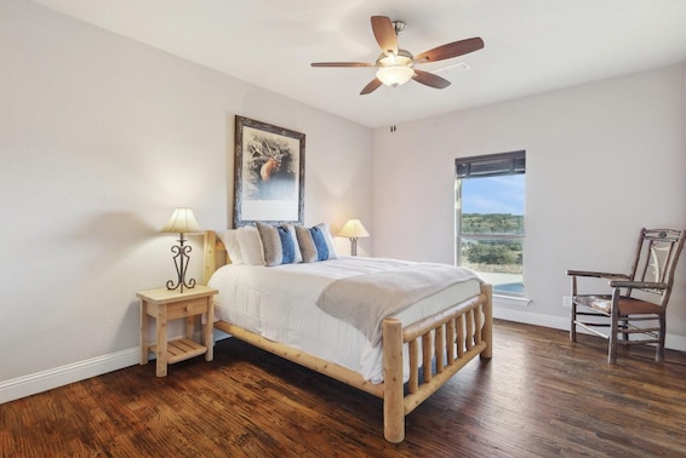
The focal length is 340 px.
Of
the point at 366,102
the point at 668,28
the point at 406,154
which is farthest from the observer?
the point at 406,154

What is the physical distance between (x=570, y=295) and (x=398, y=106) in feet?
9.52

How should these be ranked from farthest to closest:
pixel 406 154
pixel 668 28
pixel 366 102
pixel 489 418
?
pixel 406 154 > pixel 366 102 > pixel 668 28 > pixel 489 418

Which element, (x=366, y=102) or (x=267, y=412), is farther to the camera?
(x=366, y=102)

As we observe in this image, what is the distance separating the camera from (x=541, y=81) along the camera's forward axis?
11.4 ft

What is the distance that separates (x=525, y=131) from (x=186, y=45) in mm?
3625

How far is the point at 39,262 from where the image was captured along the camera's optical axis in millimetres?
2396

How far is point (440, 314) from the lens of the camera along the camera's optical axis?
231cm

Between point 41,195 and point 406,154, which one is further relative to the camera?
point 406,154

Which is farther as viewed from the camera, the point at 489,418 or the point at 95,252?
the point at 95,252

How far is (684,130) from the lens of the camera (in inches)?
121

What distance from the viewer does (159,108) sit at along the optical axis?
9.68ft

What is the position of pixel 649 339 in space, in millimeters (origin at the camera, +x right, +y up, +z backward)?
(2695, -972, -3032)

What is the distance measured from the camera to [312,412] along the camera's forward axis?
2.17 metres

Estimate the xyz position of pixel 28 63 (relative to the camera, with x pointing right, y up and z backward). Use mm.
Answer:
(-2127, 1122, -2318)

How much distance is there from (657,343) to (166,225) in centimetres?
412

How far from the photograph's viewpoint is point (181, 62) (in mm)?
3068

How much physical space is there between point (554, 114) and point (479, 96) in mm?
827

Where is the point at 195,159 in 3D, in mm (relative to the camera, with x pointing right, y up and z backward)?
(-1373, 654, -3207)

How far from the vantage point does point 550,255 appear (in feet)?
12.5

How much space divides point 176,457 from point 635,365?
3370 mm

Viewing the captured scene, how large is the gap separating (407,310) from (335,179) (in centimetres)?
294

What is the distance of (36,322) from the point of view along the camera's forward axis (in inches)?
94.6
